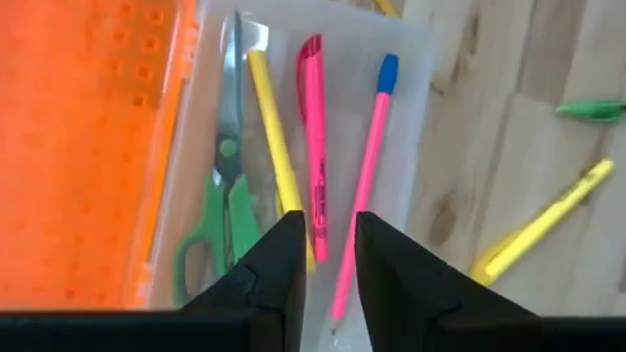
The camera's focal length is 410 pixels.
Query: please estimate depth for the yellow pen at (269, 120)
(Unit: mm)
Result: 240
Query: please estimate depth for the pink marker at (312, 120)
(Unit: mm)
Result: 246
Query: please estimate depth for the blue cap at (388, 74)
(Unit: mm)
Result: 254
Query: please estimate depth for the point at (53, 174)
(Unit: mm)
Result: 228
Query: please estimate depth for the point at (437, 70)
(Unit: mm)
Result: 275
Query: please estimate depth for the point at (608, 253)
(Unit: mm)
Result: 318
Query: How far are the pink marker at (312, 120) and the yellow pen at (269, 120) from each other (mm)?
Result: 26
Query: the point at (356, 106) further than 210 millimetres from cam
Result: yes
